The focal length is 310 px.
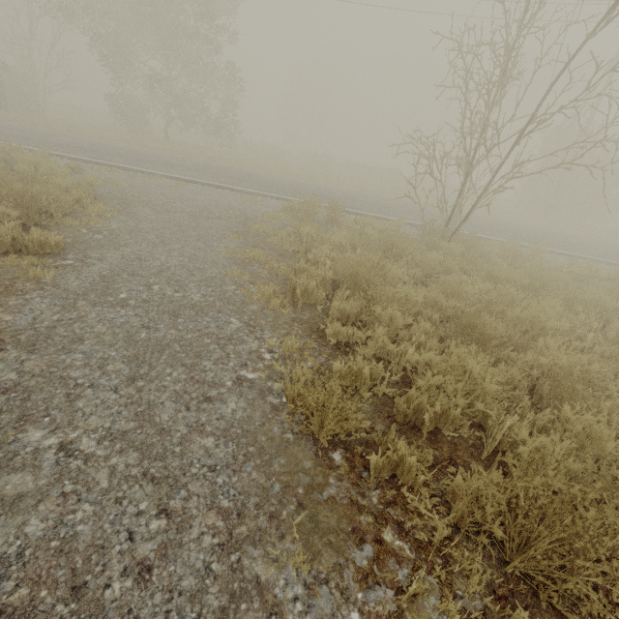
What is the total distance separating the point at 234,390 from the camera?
9.87 ft

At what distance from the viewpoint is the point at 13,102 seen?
22359 millimetres

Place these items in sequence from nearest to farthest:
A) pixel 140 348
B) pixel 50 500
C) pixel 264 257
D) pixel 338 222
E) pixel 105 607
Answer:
pixel 105 607 < pixel 50 500 < pixel 140 348 < pixel 264 257 < pixel 338 222

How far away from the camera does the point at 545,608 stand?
1.86 m

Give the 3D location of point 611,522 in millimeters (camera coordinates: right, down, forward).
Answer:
(2136, 1507, 2188)

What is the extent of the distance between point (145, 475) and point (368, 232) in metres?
7.29

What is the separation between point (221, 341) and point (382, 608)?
2734 millimetres

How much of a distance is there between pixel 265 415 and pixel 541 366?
3544 mm

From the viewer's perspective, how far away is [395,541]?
2.06 metres

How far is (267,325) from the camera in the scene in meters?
4.15

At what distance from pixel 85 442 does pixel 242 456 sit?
3.77 ft

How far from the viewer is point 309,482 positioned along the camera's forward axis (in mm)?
2320

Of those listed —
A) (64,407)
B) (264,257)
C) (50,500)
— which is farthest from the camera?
(264,257)

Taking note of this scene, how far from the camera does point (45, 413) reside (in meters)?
2.44

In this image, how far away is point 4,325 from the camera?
3.25 metres

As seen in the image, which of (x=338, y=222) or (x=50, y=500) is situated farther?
(x=338, y=222)

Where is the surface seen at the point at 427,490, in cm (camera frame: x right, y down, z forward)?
(92, 142, 242)

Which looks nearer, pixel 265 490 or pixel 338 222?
pixel 265 490

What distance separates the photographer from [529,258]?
350 inches

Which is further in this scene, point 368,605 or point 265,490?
point 265,490

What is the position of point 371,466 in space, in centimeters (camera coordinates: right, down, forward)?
(47, 118, 231)

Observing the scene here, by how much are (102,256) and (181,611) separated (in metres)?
5.12
